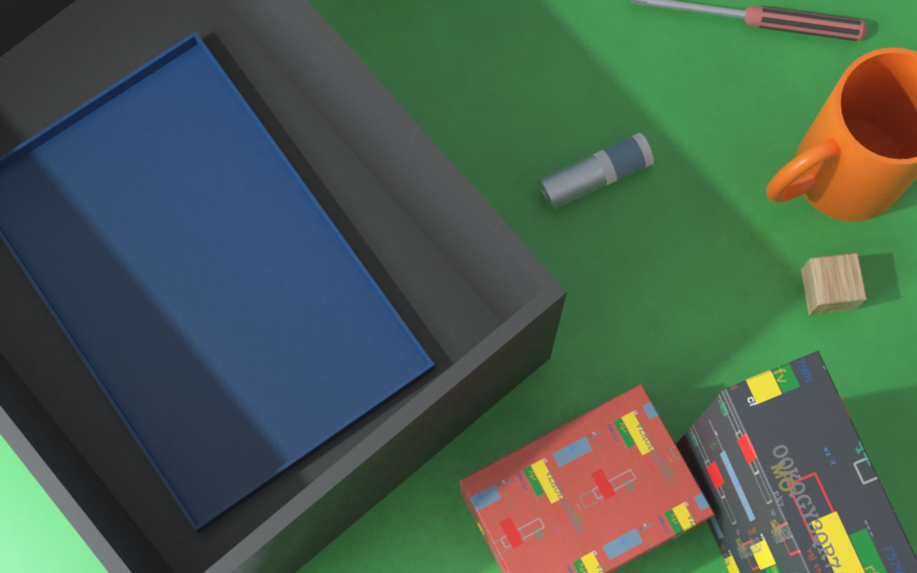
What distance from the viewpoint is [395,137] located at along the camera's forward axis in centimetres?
85.1

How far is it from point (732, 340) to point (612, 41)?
0.675ft

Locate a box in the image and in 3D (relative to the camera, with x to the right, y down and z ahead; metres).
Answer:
(587,493), at (0.071, 0.114, 0.884)

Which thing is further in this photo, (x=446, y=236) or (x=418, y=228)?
(x=418, y=228)

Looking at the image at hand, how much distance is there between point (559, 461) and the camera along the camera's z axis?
0.89m

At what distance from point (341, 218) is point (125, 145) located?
0.468ft

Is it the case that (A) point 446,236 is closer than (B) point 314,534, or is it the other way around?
(B) point 314,534

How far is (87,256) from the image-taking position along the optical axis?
0.98m

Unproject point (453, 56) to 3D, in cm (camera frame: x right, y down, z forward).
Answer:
(-0.3, -14.6, 101.5)

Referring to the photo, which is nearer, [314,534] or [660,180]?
[314,534]

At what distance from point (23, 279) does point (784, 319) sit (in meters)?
0.46

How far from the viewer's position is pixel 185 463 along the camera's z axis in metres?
0.95

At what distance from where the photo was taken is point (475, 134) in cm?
100.2

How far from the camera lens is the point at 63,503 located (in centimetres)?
77.9

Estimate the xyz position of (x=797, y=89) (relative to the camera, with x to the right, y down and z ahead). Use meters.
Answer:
(0.213, -0.124, 1.008)

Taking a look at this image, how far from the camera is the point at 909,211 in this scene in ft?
3.24

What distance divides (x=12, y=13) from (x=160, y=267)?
18.1 centimetres

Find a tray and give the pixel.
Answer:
(201, 281)

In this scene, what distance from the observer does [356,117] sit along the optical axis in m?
0.91
